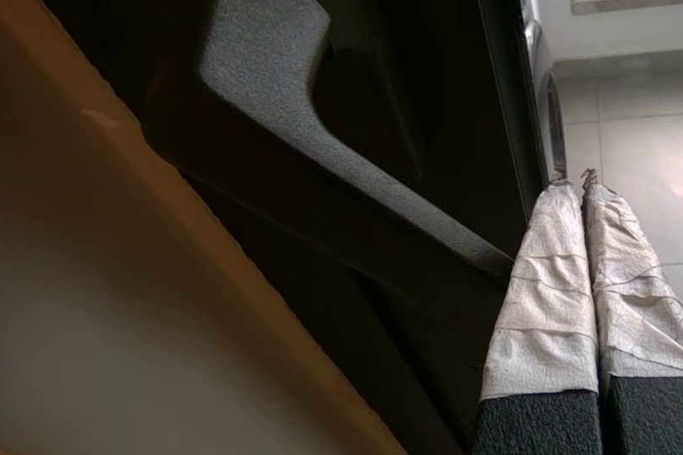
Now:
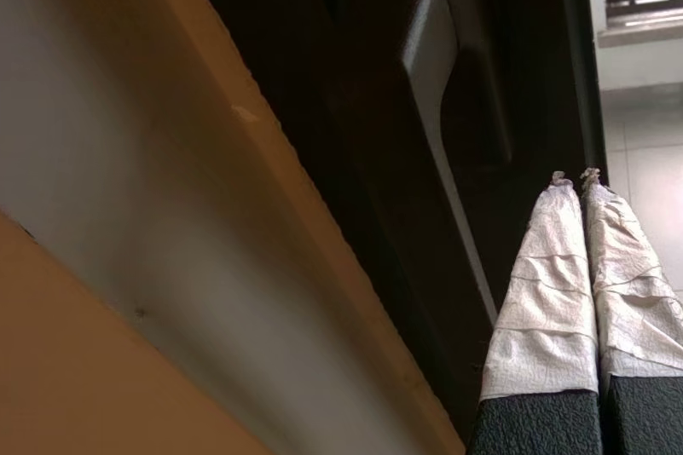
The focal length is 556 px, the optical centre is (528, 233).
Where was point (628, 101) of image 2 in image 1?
[601, 71]
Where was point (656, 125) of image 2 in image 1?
[630, 96]
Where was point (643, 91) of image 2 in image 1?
[617, 61]
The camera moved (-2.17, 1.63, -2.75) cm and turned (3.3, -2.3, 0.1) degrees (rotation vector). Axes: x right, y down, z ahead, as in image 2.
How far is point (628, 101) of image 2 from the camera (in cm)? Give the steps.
In image 1: (601, 71)
Lens distortion: small
Corrected for the turn = (601, 71) rotated by (-3.3, 2.3, -0.1) degrees = (622, 104)
Parallax in x = 622 - 628 = -6 px, too small to triangulate
Depth by eye: about 184.5 cm
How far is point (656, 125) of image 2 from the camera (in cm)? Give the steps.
In image 1: (630, 96)
Lens distortion: small
Corrected for the turn = (630, 96) rotated by (-3.3, 2.3, -0.1) degrees = (652, 128)
Parallax in x = 652 - 656 = -4 px, too small to triangulate
Depth by eye: about 177.3 cm
